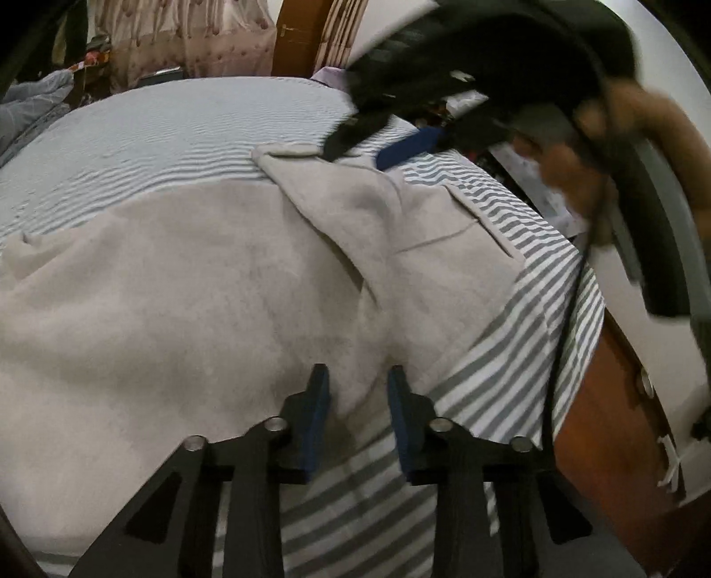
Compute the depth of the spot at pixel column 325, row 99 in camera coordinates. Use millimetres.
Maybe 642 millimeters.
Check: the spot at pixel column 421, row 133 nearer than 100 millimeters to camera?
No.
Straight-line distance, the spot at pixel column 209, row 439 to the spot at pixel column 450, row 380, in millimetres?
~146 millimeters
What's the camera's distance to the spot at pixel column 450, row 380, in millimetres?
167 millimeters.
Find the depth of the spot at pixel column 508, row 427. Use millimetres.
The depth is 161 millimeters.
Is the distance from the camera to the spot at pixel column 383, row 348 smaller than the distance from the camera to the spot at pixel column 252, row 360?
No.
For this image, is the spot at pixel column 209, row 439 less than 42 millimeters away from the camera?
No.
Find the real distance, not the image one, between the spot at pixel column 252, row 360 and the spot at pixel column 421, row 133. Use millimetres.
About 175 millimeters apart.
